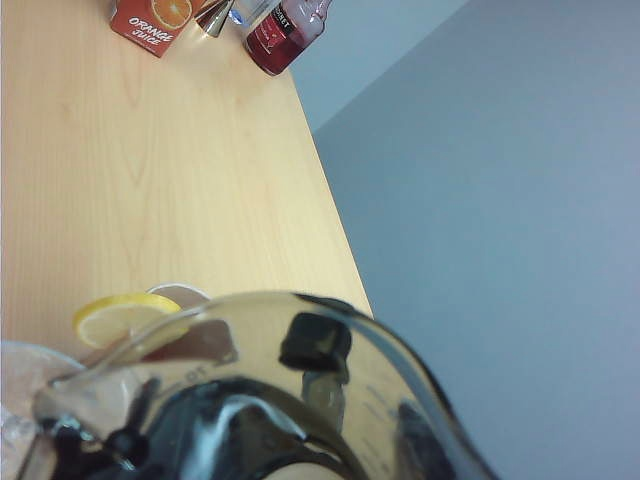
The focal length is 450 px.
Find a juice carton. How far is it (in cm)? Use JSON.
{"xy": [151, 22], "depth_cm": 55.5}
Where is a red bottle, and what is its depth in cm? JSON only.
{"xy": [285, 30], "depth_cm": 81.2}
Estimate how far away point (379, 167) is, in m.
2.11
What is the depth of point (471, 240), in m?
1.69
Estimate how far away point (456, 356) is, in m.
1.60
